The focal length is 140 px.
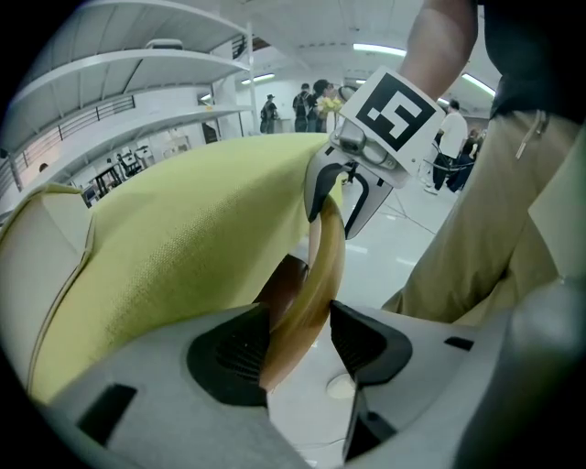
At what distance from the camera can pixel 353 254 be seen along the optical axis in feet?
3.511

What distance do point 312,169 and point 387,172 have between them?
94 millimetres

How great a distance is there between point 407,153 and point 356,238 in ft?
3.886

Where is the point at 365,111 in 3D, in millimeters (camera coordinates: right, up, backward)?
(59, 108, -90)

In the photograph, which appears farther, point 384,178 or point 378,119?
point 384,178

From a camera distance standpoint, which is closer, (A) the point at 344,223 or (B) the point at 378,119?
(B) the point at 378,119

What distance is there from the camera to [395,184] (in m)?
0.132

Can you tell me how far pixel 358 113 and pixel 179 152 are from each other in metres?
4.666

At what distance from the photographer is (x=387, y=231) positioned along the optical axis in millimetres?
1264

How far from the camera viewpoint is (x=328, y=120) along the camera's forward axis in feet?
3.434

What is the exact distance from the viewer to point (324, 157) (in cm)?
16.5

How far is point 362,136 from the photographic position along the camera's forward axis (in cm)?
10.9

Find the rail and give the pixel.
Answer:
(315, 284)

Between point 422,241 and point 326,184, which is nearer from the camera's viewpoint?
point 326,184

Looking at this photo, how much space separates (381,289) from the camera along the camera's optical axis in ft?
2.833

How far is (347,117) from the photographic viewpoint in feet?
0.338

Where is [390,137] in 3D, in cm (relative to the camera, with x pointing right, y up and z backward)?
(8.2, 8.5, -9.4)

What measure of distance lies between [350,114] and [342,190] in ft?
6.107
